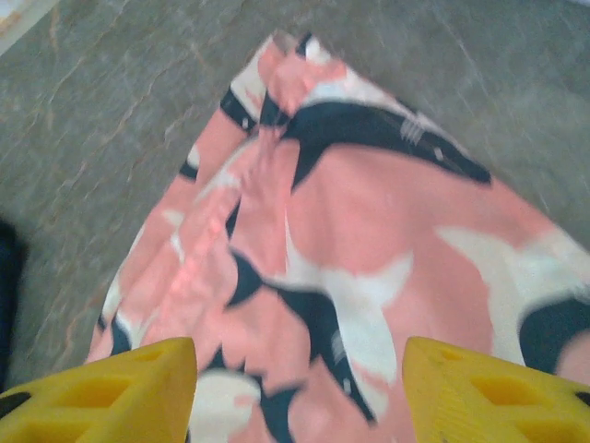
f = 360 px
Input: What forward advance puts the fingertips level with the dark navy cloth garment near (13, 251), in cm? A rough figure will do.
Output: approximately 22 cm
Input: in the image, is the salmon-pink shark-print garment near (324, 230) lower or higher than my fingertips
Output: higher
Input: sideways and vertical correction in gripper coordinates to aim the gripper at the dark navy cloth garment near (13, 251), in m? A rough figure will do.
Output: left by 0.27 m and down by 0.10 m
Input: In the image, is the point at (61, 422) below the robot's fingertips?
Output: yes
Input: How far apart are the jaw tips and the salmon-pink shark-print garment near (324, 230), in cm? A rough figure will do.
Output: approximately 12 cm
